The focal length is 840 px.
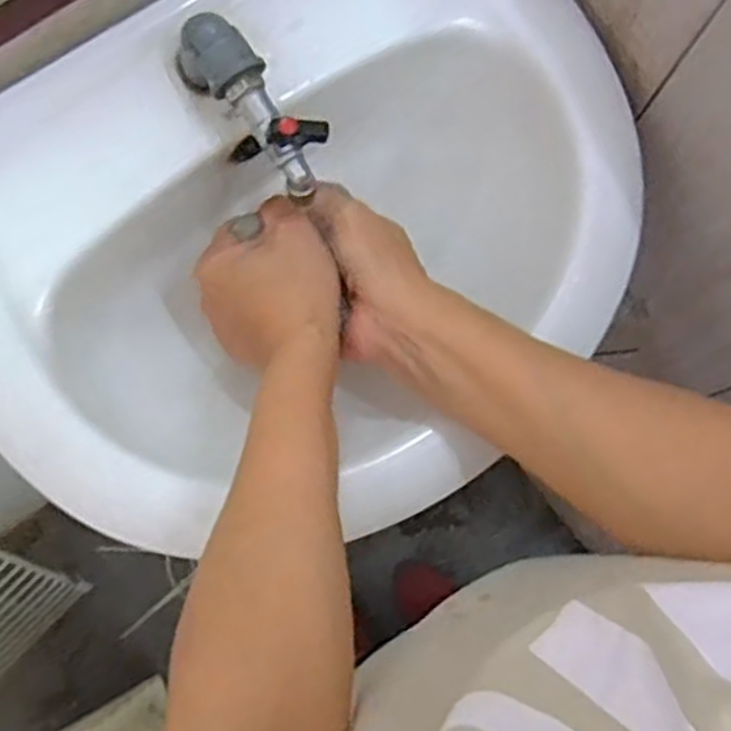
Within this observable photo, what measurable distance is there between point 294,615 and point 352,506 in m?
0.140

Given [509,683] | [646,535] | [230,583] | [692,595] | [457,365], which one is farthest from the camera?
[457,365]

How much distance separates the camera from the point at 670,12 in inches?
18.94

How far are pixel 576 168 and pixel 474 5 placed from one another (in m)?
0.118

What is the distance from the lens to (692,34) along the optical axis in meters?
0.476

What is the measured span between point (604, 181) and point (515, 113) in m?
0.070

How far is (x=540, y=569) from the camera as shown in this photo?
45.8 centimetres

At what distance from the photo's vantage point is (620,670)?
268mm

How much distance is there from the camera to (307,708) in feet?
1.058

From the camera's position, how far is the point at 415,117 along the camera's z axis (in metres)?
0.534

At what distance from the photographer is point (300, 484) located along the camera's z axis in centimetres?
38.9

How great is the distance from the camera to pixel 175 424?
495 mm

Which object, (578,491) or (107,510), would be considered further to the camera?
(107,510)

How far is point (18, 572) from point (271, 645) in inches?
32.12

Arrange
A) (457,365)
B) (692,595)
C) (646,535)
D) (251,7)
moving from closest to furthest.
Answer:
1. (692,595)
2. (646,535)
3. (457,365)
4. (251,7)

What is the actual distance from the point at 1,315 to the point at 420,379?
0.234 metres

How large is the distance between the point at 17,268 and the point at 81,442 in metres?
0.103

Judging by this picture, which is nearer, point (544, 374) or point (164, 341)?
point (544, 374)

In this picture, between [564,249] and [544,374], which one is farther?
[564,249]

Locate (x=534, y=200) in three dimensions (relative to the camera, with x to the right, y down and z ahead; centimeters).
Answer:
(10.7, -10.5, 53.3)

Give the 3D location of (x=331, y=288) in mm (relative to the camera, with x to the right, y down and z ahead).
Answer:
(-19, -44, 473)

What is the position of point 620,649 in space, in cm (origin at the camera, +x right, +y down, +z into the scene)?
(8.1, 9.0, 27.3)

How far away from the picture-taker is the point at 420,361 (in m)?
0.460
